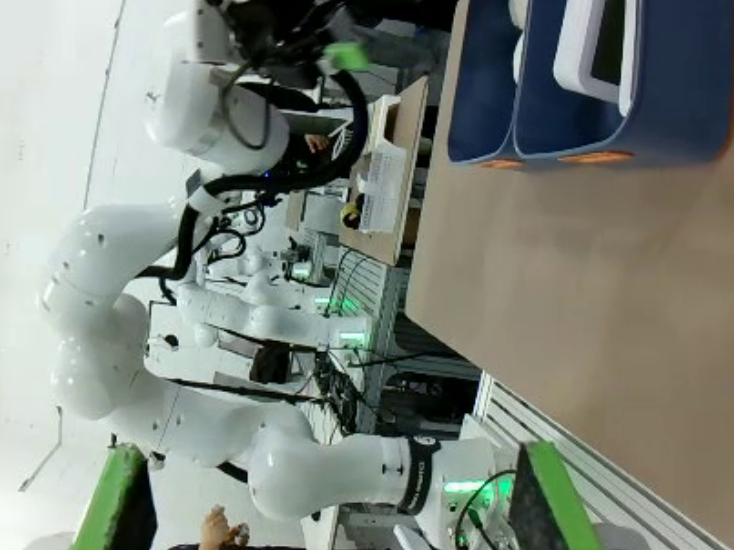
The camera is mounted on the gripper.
The estimated depth of pixel (x=2, y=534) from the camera is 9.5 feet.
By my estimate, pixel (x=387, y=330) is 6.9 feet from the camera.
The range from the camera to pixel (x=341, y=334) is 7.5 feet.
